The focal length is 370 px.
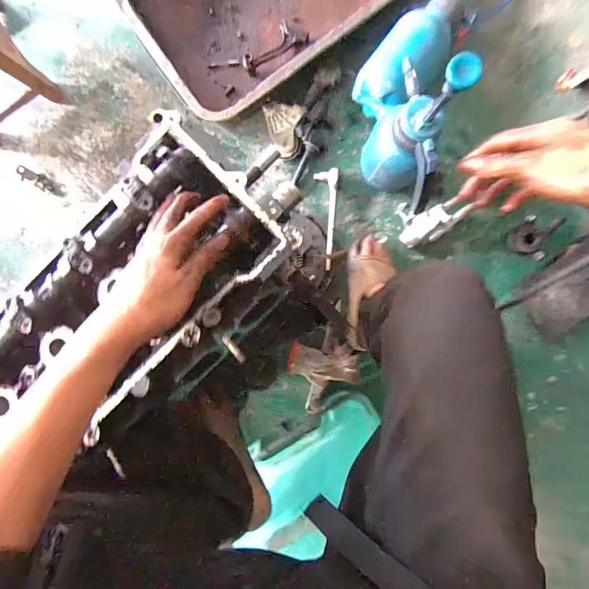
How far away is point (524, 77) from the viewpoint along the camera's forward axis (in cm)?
87.6

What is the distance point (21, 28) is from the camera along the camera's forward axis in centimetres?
91.4

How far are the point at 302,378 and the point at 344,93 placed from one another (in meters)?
0.70

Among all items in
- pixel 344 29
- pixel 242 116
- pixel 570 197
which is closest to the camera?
pixel 570 197

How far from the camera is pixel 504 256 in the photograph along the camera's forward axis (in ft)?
2.91

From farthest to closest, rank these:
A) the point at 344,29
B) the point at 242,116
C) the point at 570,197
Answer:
the point at 242,116
the point at 344,29
the point at 570,197

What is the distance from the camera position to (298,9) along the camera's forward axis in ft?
2.91

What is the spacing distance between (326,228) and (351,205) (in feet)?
0.31

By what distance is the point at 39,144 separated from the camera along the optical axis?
92.5cm

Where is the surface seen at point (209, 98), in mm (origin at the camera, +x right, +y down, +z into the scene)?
(-204, -474, 890)

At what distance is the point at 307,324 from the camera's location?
0.90m

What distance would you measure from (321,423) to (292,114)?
715mm

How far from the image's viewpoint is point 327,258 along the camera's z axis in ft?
2.84

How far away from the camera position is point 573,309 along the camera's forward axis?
87.8 centimetres

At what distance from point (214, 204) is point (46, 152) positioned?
2.748 feet

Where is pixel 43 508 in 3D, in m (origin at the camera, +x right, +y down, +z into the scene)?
(-0.154, 0.131, 0.226)

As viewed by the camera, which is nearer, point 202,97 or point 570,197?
point 570,197

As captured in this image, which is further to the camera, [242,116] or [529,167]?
[242,116]

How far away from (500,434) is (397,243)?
587 millimetres

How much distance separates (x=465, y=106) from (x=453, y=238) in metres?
0.34

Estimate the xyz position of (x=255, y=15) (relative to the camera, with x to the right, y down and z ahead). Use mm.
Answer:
(-93, -668, 881)

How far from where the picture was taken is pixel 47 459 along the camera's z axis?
22.5cm

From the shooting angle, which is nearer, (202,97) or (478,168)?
(478,168)
